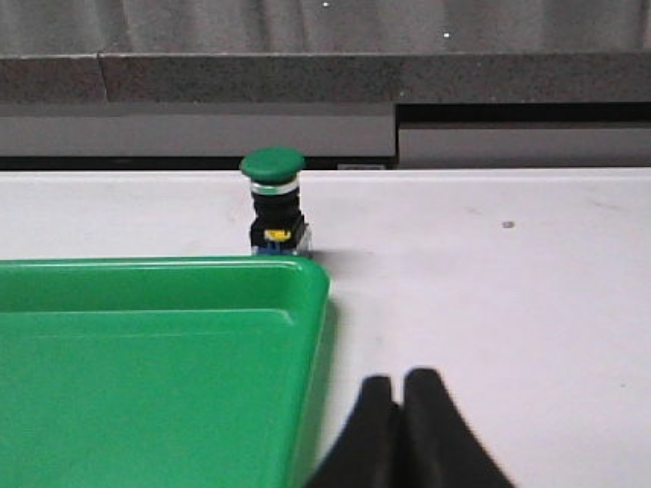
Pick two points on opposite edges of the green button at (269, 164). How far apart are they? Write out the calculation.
Physical size ≈ 3.6 cm
Edge pixels: (241, 164), (303, 164)
Size in the image = 303 − 241 = 62 px
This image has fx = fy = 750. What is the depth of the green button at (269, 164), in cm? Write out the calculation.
Depth = focal length × physical size / size in the image = 750 × 3.6 / 62 = 43.5 cm
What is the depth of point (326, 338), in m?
0.417
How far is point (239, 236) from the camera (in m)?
0.518
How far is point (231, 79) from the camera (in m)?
0.571
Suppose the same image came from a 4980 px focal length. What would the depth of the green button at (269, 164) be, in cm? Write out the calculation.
Depth = focal length × physical size / size in the image = 4980 × 3.6 / 62 = 289.2 cm
